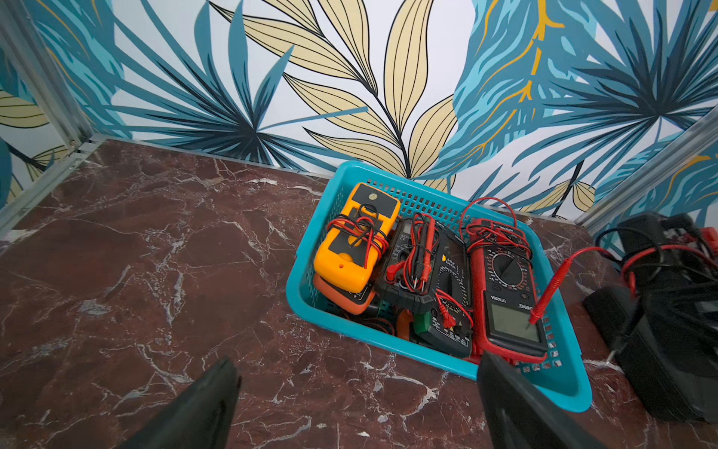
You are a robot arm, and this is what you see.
[request] Figure out the distance from the fingertips to the yellow multimeter at (357, 241). In centimeters, please. Format: JSON
[reply] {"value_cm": 19.8}
